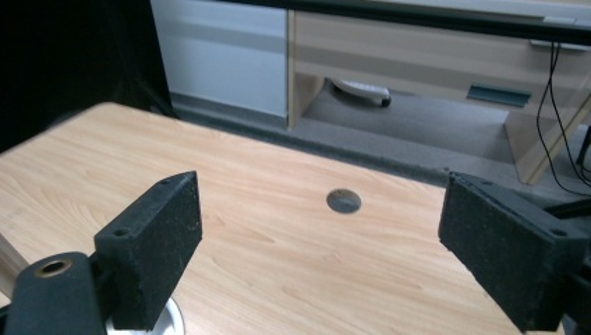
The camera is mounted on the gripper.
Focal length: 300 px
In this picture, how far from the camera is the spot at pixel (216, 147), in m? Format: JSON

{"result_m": 0.529}

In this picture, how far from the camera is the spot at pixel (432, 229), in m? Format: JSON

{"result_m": 0.399}

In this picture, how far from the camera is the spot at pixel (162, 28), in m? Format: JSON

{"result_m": 1.553}

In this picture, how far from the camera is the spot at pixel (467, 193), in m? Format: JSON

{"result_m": 0.084}

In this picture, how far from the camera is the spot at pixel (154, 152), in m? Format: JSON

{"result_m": 0.513}

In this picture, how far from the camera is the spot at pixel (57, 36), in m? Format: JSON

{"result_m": 1.410}

